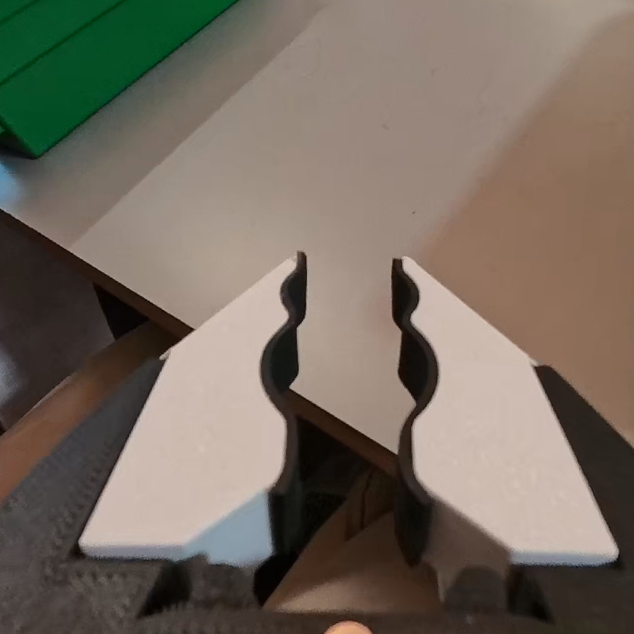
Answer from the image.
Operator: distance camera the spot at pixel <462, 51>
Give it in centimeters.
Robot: Depth: 31.7 centimeters.
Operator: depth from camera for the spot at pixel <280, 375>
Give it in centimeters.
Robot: Roughly 10.3 centimeters.
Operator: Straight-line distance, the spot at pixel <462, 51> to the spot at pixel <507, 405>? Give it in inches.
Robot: Looks like 12.0 inches.
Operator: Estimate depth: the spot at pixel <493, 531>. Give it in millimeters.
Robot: 65 millimeters.
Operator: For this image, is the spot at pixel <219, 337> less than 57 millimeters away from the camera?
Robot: No.
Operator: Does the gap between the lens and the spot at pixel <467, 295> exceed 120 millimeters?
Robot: Yes.
